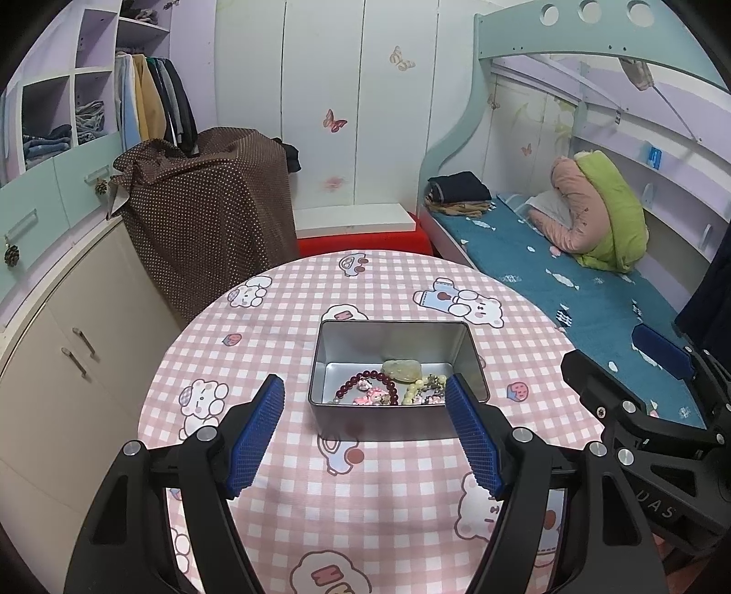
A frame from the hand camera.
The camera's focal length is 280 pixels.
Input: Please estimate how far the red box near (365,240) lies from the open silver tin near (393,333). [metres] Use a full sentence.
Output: The red box near (365,240) and the open silver tin near (393,333) are 1.132 m apart.
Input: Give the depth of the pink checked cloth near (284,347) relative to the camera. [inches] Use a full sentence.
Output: In camera coordinates, the pink checked cloth near (284,347) has a depth of 13.1 in.
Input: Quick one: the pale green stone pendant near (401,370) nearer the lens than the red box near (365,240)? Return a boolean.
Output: True
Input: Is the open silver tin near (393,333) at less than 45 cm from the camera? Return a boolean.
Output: True
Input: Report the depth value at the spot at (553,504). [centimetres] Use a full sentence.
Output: The camera is separated from the spot at (553,504) by 17.4 cm.
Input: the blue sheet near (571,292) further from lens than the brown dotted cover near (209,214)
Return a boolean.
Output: True
